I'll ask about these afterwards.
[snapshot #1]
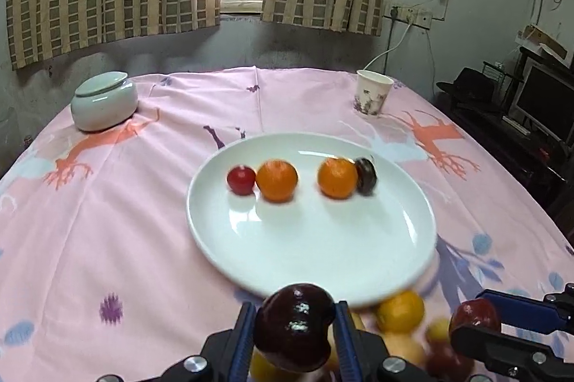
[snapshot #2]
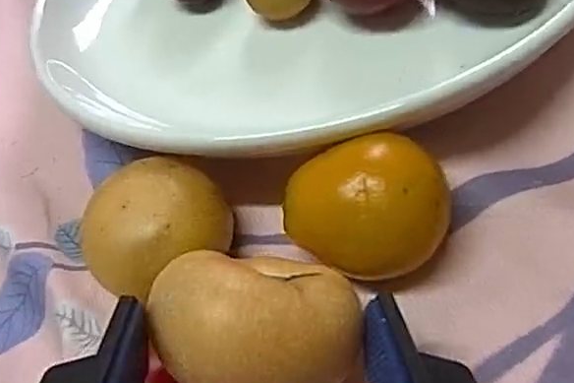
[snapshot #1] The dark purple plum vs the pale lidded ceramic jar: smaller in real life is the dark purple plum.
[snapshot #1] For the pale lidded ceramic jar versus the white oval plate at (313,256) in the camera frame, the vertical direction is up.
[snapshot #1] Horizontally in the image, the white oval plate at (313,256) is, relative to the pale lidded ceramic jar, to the right.
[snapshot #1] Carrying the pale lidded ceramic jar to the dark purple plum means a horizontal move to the right in the frame.
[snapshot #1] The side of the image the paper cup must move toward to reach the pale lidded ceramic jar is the left.
